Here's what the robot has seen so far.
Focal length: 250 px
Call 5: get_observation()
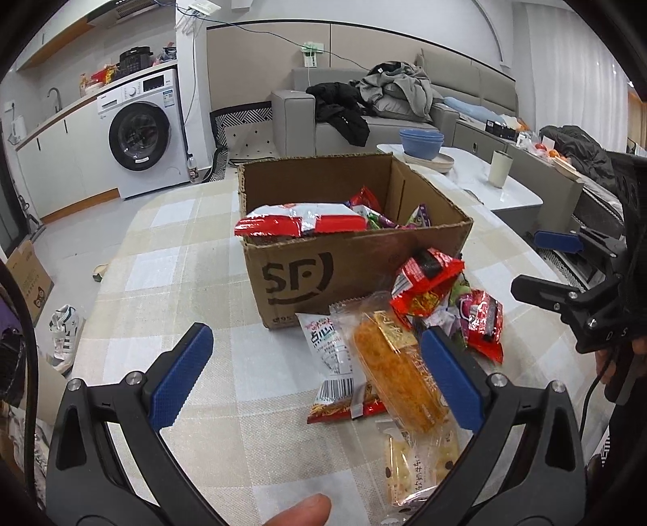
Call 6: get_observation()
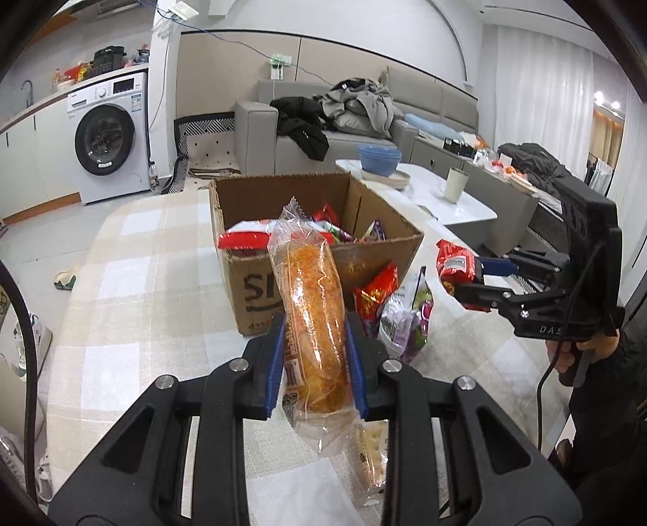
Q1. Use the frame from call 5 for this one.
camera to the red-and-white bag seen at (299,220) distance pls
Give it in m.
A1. 0.207 m

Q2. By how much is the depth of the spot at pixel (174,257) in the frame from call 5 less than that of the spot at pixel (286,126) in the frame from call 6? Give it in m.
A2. 1.345 m

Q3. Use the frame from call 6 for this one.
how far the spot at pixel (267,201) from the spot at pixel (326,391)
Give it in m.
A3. 0.371 m

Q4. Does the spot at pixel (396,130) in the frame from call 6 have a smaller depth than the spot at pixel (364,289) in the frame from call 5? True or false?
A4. false

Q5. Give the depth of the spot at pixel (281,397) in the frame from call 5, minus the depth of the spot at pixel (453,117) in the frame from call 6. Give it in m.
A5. -2.749 m

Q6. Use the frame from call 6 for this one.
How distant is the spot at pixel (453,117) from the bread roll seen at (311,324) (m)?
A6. 4.223 m

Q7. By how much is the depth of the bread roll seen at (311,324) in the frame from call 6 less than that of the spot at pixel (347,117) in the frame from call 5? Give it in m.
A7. 1.519 m

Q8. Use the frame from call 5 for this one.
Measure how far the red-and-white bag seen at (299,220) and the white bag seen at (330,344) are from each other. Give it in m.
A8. 0.115 m

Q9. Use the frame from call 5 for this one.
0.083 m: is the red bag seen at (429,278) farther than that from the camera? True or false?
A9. true

